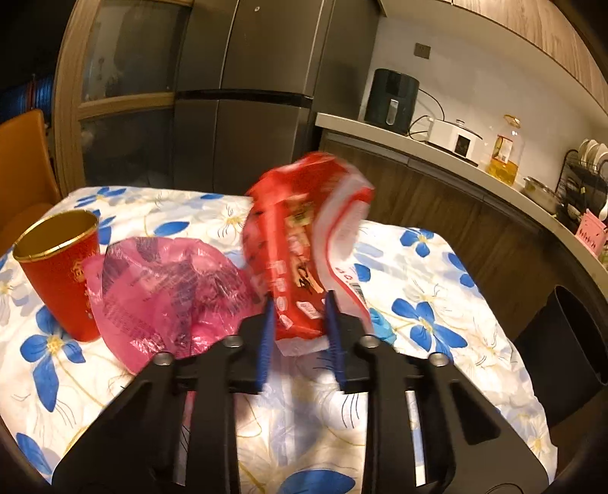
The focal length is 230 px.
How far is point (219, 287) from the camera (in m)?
0.13
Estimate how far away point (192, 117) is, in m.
0.81
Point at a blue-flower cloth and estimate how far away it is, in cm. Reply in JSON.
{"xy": [300, 433], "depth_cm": 10.4}
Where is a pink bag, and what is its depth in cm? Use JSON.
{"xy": [176, 295], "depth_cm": 10.2}
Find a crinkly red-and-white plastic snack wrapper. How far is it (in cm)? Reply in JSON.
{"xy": [309, 208], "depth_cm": 14.8}
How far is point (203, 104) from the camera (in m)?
0.76
